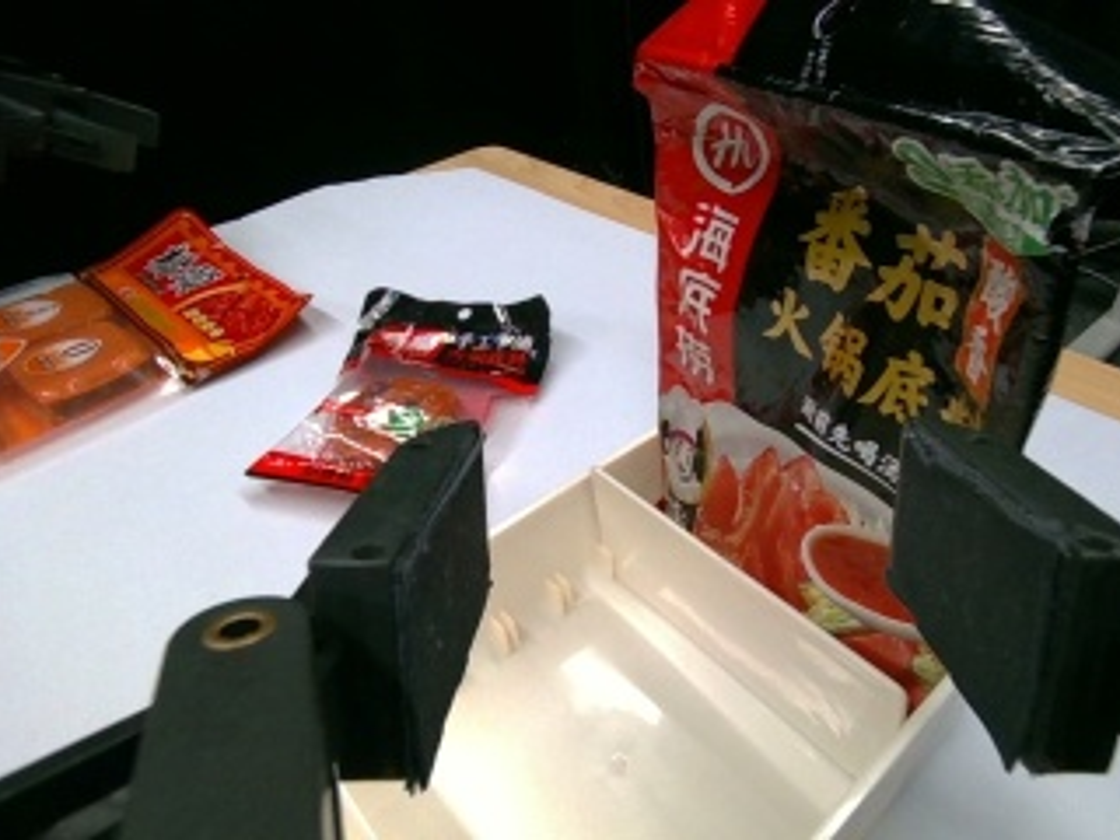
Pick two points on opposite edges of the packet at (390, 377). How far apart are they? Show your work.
Physical size ≈ 14.0 cm
Edge pixels: (302, 421), (544, 303)
Size in pixels = sqrt((544 - 302)^2 + (421 - 303)^2) = 269 px
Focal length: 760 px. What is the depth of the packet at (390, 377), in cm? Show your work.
Distance = focal length * physical size / size in pixels = 760 * 14.0 / 269 = 39.6 cm
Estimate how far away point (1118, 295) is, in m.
1.656
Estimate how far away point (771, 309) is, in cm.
20.7
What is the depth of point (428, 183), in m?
0.633
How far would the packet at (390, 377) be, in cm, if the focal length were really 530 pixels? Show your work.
Distance = focal length * physical size / size in pixels = 530 * 14.0 / 269 = 27.6 cm
